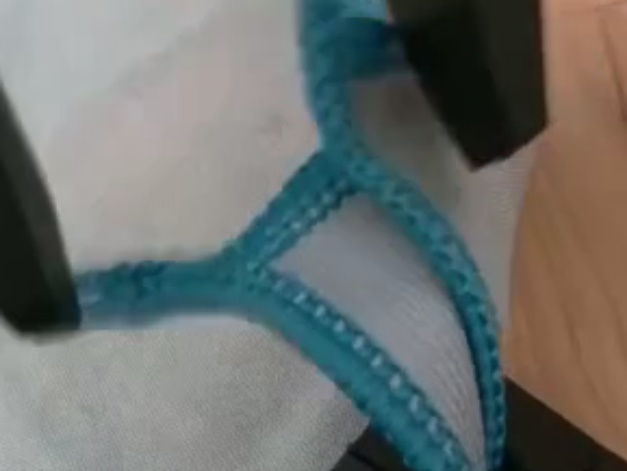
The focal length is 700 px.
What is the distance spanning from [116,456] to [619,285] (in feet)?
0.30

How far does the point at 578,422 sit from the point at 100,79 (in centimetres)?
15.4

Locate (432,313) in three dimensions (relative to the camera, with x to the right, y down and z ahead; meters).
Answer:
(0.014, 0.009, 0.081)

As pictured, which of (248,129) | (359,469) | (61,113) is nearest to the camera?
(359,469)

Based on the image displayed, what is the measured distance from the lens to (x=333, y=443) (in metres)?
0.11

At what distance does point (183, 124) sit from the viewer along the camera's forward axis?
17.5 centimetres

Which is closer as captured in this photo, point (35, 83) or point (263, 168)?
point (263, 168)

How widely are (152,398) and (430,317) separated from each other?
0.07 meters

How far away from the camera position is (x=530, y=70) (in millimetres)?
69

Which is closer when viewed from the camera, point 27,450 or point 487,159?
point 487,159

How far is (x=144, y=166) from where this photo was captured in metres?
0.17

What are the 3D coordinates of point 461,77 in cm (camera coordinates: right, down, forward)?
(1.6, -1.7, 7.3)

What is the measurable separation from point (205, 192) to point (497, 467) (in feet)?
0.33

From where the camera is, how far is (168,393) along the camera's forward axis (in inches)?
5.14

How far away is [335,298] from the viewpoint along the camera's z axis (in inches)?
2.98

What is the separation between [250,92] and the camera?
0.570 feet

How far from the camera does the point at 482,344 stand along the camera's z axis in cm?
8.6

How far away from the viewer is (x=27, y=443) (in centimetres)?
13.5

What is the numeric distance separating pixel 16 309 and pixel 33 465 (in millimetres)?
81

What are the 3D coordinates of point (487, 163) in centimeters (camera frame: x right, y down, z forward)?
(1.9, -0.8, 7.5)

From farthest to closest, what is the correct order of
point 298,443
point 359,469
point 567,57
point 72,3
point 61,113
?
point 72,3
point 61,113
point 567,57
point 298,443
point 359,469

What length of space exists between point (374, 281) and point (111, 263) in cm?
9.2

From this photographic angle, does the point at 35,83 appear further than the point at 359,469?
Yes
